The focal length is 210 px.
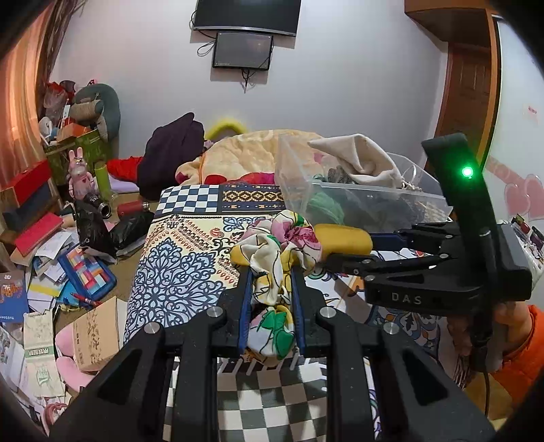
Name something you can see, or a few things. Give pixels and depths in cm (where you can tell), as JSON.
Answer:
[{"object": "yellow sponge", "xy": [343, 238], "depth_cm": 19.0}, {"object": "clear plastic bin", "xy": [367, 197]}, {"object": "pink rabbit figurine", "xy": [80, 169]}, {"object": "cream cloth pouch", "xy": [363, 163], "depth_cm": 21.8}, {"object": "floral fabric scrunchie", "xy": [275, 251], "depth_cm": 11.1}, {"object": "patterned bedspread", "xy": [183, 258], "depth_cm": 19.1}]

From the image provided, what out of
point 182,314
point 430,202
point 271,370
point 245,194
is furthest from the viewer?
point 245,194

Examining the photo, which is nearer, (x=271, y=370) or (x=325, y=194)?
(x=271, y=370)

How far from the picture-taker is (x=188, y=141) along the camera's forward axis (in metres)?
0.76

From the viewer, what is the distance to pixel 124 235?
49.6 cm

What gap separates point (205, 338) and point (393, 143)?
225.5 cm

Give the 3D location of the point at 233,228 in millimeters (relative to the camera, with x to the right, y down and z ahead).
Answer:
(-45, 10, 234)

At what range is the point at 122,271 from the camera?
45.2 centimetres

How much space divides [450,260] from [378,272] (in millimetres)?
54

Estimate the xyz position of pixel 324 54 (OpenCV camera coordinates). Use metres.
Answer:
(0.400, -1.271, 1.204)

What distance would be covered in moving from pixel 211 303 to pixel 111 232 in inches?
21.65

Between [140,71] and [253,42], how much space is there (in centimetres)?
84.8

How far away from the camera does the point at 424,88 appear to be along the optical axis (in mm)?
1419

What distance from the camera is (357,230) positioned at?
202mm

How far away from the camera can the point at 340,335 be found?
6.2 cm

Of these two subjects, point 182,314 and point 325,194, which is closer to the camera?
point 182,314

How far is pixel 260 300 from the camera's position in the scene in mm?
98

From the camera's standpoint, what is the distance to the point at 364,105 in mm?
1498
